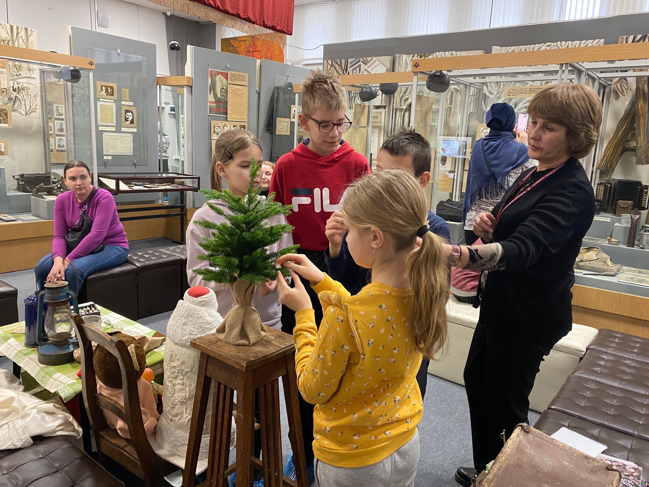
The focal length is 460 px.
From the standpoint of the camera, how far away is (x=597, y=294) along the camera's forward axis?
11.0 feet

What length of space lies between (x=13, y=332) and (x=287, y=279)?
1.97 metres

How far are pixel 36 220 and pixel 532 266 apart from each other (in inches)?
222

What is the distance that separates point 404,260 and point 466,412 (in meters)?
2.05

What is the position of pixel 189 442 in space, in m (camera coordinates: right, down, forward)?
(-0.45, 0.66, 1.54)

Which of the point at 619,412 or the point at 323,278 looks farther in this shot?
the point at 619,412

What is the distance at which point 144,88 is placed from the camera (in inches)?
274

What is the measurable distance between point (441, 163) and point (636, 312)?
191 centimetres

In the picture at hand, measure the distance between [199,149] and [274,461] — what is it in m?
6.06

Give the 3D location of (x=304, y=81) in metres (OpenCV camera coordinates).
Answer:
(-0.08, -0.64, 1.83)

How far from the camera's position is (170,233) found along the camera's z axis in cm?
720

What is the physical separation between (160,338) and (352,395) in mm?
1648

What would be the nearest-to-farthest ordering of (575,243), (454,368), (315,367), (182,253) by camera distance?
1. (315,367)
2. (575,243)
3. (454,368)
4. (182,253)

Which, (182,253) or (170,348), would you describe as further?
(182,253)

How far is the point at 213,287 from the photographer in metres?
1.86

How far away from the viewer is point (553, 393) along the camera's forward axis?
287 centimetres

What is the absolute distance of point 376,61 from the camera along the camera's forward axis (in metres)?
6.29

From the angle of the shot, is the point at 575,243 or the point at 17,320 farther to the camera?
the point at 17,320

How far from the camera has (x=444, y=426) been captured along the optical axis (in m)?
2.70

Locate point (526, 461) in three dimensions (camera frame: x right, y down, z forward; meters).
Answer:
(0.56, 0.61, 1.29)

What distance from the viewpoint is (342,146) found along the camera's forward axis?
6.67 ft

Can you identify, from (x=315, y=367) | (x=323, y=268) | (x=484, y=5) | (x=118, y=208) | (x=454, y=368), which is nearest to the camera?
(x=315, y=367)

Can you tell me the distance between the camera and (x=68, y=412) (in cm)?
204
